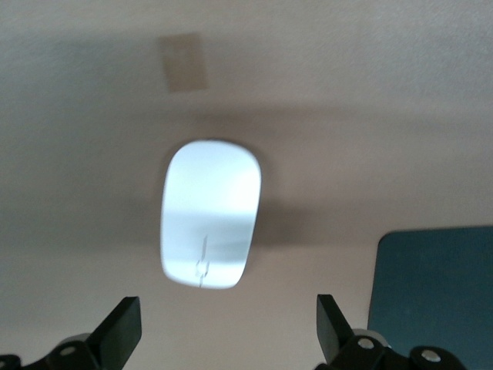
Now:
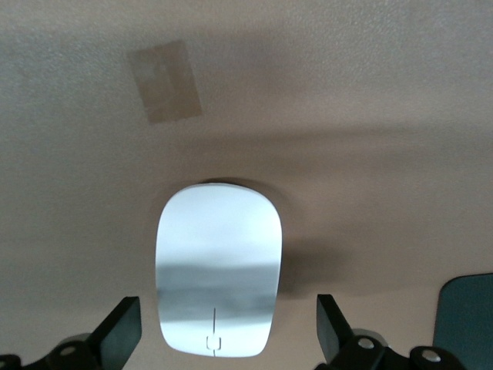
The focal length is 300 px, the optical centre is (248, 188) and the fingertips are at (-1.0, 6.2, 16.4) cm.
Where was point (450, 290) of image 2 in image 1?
[386, 241]
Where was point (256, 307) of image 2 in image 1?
[234, 250]
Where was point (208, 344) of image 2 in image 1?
[197, 270]
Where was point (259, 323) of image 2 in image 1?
[236, 263]
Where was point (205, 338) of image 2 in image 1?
[195, 266]
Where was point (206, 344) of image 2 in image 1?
[195, 271]
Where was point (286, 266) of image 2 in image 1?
[261, 217]
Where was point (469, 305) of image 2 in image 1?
[400, 254]
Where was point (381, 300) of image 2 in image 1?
[333, 248]
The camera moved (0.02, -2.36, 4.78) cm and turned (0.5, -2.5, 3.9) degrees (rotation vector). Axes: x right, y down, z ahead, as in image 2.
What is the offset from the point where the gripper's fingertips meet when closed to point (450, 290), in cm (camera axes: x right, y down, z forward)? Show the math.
In image 1: (386, 241)
Lens distortion: small
Corrected for the turn = (386, 241) rotated by (-0.5, 2.5, -3.9) degrees = (406, 235)
Parallax in y = 235 - 290 = -55 px
Pixels from centre = 235 - 188 = 47 px
Depth = (focal length · move down - pixels from centre · move ahead) / parallax = (300 · (-2.36) - 47 · 4.78) / (-55) = (-708 - 224.66) / (-55) = -932.66 / (-55) = 17.0 cm
Right of the camera ≈ 11.6 cm
Down from the camera ≈ 5.9 cm
From the fingertips = (right, down, depth) - fingertips = (11.6, 5.9, 17.0) - (-1.0, 6.2, 16.4) = (12.6, -0.3, 0.6) cm
Between the fingers? no
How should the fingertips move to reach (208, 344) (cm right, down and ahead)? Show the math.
In image 1: (197, 270)
Lens distortion: small
Corrected for the turn = (197, 270) rotated by (-0.5, 2.5, -3.9) degrees = (216, 275)
Parallax in y = 275 - 344 = -69 px
Pixels from centre = 275 - 188 = 87 px
Depth = (focal length · move down - pixels from centre · move ahead) / parallax = (300 · (-2.36) - 87 · 4.78) / (-69) = (-708 - 415.86) / (-69) = -1123.86 / (-69) = 16.3 cm
Right of the camera = (x - centre x) · depth / focal length = (208 - 248) · 16.3 / 300 = -2.2 cm
Down from the camera = (y - centre y) · depth / focal length = (344 - 188) · 16.3 / 300 = 8.5 cm
From the fingertips = (right, down, depth) - fingertips = (-2.2, 8.5, 16.3) - (-1.0, 6.2, 16.4) = (-1.2, 2.3, -0.1) cm
Between the fingers? no
